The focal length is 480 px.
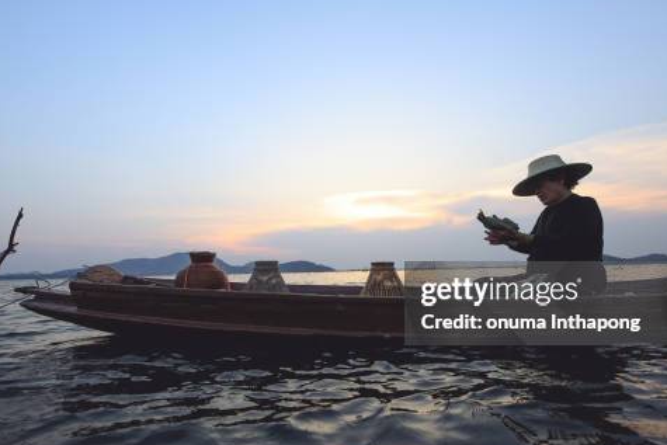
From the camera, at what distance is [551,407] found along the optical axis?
4691 mm

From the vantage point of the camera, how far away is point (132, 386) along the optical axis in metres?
6.15

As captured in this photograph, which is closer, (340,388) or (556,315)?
(340,388)

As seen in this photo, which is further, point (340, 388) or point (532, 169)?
point (532, 169)

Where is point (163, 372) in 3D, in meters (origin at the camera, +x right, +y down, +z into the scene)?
(-2.44, 2.16, 6.93)

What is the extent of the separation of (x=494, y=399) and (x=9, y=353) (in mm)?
8984

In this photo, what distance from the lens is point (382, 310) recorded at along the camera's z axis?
8.04m

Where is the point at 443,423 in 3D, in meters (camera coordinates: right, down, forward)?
(1.00, 1.84, 4.46)

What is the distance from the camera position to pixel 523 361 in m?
7.07

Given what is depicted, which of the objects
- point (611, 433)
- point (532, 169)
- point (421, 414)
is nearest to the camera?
point (611, 433)

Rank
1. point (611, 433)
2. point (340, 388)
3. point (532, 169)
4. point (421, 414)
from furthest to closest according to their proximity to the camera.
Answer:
point (532, 169) > point (340, 388) > point (421, 414) > point (611, 433)

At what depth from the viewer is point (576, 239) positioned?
22.2ft

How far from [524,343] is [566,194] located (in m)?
2.45

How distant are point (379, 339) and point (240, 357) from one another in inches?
91.5

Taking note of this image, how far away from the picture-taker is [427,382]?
611cm

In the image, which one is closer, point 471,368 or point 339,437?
point 339,437

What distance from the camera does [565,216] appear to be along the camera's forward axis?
689cm

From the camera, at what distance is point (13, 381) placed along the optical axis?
21.8 ft

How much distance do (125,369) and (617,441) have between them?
6.27 meters

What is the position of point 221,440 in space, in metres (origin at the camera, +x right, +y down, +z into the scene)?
(-0.97, 1.87, 4.17)

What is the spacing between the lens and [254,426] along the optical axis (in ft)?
14.9

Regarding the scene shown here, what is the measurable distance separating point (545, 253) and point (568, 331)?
1449 mm

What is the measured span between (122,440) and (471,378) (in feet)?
13.5
